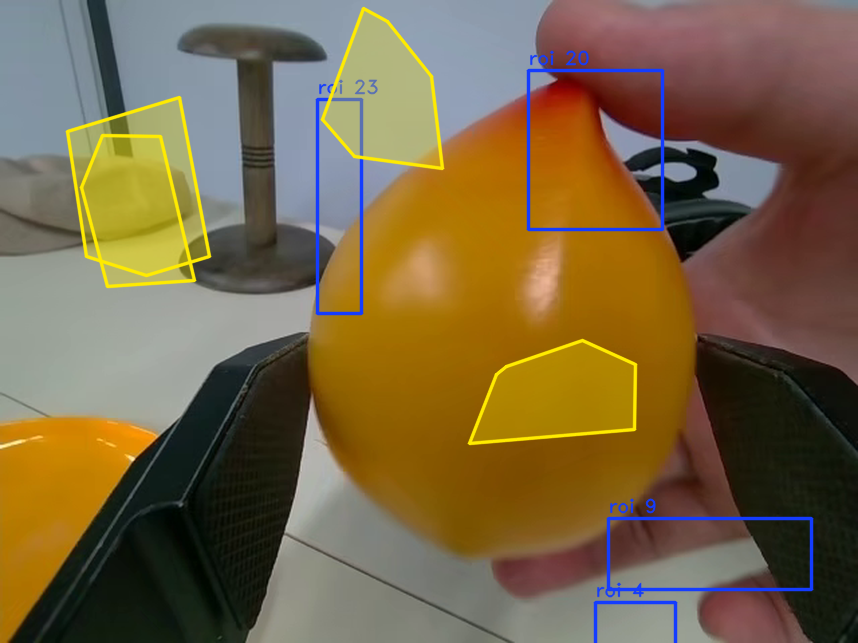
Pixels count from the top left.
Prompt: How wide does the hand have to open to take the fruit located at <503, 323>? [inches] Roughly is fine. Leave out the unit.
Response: 3

